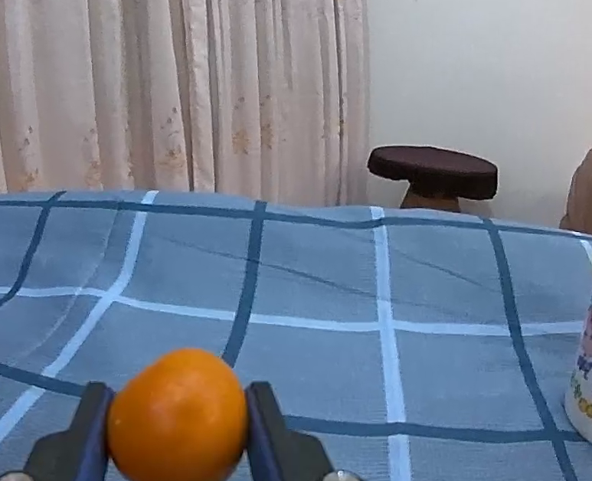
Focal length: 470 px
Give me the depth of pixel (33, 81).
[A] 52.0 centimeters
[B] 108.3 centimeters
B
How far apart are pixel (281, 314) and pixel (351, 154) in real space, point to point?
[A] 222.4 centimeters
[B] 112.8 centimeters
A
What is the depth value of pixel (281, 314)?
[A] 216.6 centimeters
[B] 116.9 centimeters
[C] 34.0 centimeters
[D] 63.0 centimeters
C
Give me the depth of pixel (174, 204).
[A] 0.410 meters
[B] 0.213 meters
A
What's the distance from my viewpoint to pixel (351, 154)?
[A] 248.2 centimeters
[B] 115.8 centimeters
A
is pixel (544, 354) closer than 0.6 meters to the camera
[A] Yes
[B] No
A
